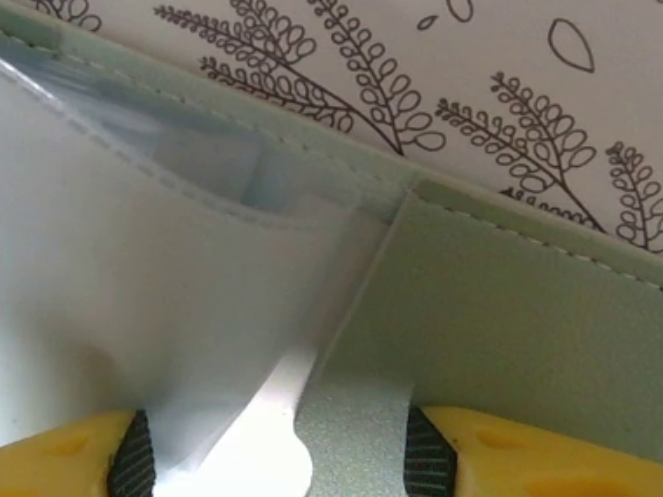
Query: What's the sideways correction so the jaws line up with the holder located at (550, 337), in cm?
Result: right by 3.4
